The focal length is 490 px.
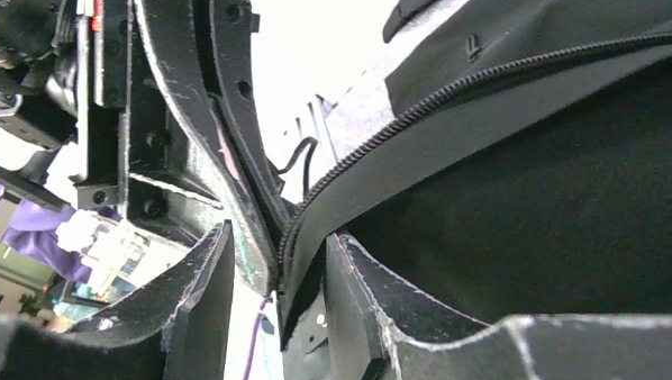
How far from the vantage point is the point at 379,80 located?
577 mm

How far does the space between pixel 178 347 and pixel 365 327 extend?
0.03m

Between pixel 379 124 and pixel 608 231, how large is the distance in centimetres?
30.9

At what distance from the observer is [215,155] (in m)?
0.17

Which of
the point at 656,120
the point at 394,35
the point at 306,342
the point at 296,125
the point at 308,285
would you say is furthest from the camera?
the point at 296,125

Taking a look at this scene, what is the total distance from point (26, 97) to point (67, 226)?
23.90 inches

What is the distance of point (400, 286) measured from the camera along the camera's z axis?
9.7 cm

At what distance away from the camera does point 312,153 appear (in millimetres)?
599

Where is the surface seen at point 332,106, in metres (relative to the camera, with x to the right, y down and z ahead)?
(-0.007, -0.113, 0.656)

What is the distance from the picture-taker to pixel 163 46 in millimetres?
172

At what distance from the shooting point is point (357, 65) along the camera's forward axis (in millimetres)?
655

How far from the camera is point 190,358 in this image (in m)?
0.08

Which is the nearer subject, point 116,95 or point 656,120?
point 116,95

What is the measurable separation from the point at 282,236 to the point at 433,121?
0.06m

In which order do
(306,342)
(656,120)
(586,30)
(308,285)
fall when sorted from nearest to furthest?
(308,285)
(656,120)
(586,30)
(306,342)

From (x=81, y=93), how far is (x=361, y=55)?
51.3cm

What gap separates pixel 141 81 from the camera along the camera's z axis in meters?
0.18

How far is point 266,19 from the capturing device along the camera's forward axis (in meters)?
0.64

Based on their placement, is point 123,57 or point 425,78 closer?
point 123,57

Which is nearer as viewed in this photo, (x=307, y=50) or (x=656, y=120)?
(x=656, y=120)

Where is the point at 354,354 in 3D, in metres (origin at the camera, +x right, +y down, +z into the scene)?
(0.003, 0.030, 0.090)

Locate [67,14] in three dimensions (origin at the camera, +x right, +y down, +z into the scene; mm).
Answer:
(-129, -85, 218)

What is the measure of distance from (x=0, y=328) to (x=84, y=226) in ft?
2.81
